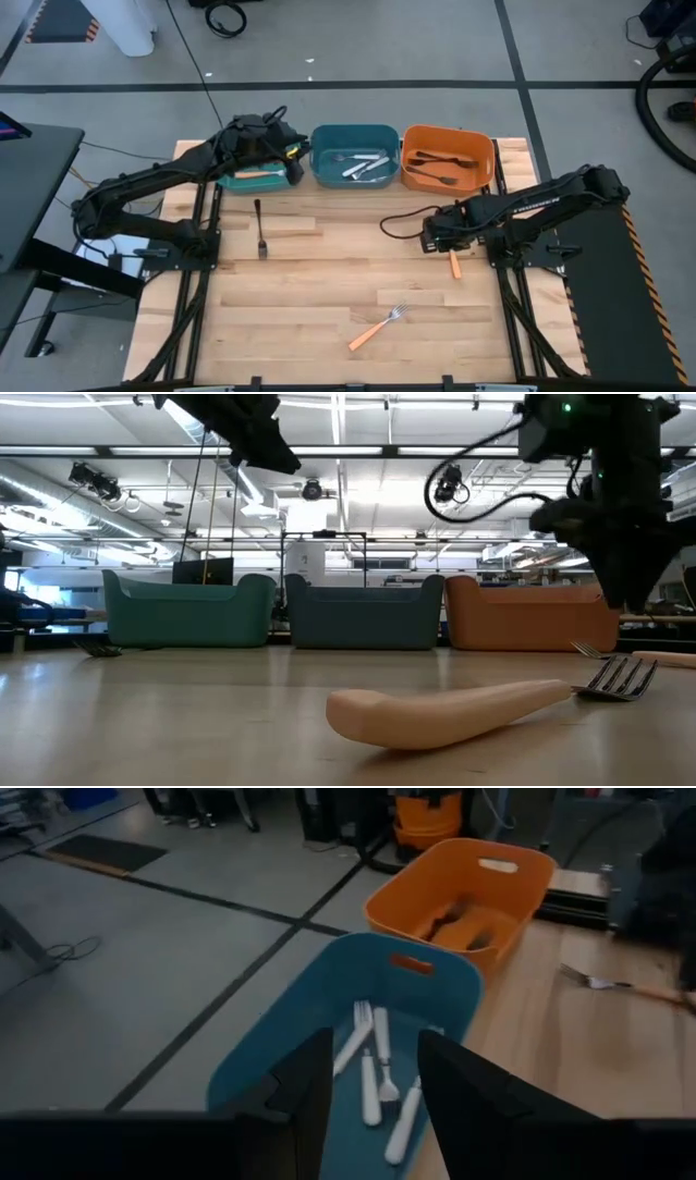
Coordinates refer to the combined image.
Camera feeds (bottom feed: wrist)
Prompt: Need depth of the blue bin at (294,1015) from the camera. No need to be exact.
Response: 0.4 m.

Prompt: Roughly how far is pixel (283,901) from the blue bin at (294,1015) in the actual scene? No need to be exact.
Response: 2.2 m.

Prompt: Is the gap between the camera and pixel (226,996) smaller than 0.9 m? True or false?
Response: False.

